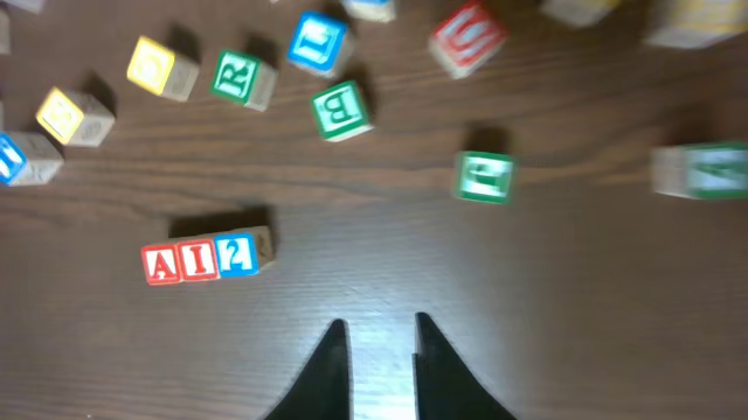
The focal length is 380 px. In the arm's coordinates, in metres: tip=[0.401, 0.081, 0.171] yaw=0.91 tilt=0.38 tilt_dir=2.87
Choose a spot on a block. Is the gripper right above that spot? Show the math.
Block: at (161, 70)
Spot straight below the gripper: (408, 236)
Error right in the image ≈ -0.170 m
Error up in the image ≈ 0.114 m
Image right, in the arm's axes = (cos(yaw), sin(yaw)) = (cos(0.91), sin(0.91)) = (0.614, 0.790)
Image up, in the arm's axes = (-sin(yaw), cos(yaw)) = (-0.790, 0.614)
Move = error right × image right + error up × image up = -0.170 × (0.614, 0.790) + 0.114 × (-0.790, 0.614) = (-0.194, -0.064) m
Goal = tip + move = (0.401, 0.081) + (-0.194, -0.064) = (0.207, 0.017) m
Length of the move = √((-0.194)² + (-0.064)²) = 0.204 m
Lined up (within 0.02 m)? 0.204 ≥ 0.02, so no
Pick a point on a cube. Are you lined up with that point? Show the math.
Cube: at (246, 77)
Spot straight below the gripper: (408, 236)
Error right in the image ≈ -0.108 m
Error up in the image ≈ 0.108 m
Image right, in the arm's axes = (cos(yaw), sin(yaw)) = (cos(0.91), sin(0.91)) = (0.614, 0.790)
Image up, in the arm's axes = (-sin(yaw), cos(yaw)) = (-0.790, 0.614)
Move = error right × image right + error up × image up = -0.108 × (0.614, 0.790) + 0.108 × (-0.790, 0.614) = (-0.152, -0.019) m
Goal = tip + move = (0.401, 0.081) + (-0.152, -0.019) = (0.249, 0.062) m
Length of the move = √((-0.152)² + (-0.019)²) = 0.153 m
Lined up (within 0.02 m)? 0.153 ≥ 0.02, so no
